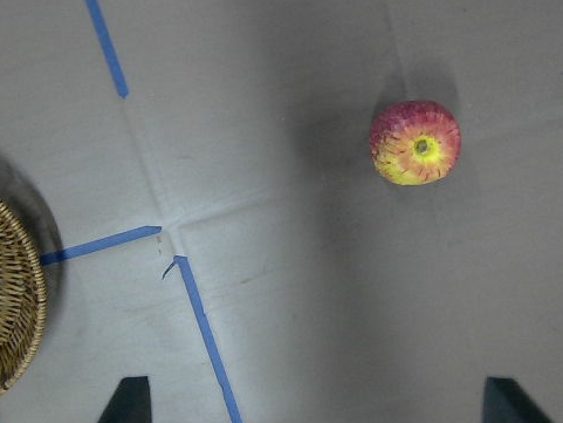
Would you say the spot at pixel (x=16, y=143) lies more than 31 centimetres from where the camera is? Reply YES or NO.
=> YES.
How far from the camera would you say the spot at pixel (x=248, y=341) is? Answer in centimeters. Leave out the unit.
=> 52.8
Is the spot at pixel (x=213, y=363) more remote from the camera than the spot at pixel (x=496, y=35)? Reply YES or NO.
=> YES.
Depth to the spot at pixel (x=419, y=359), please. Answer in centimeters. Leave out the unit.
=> 53.6
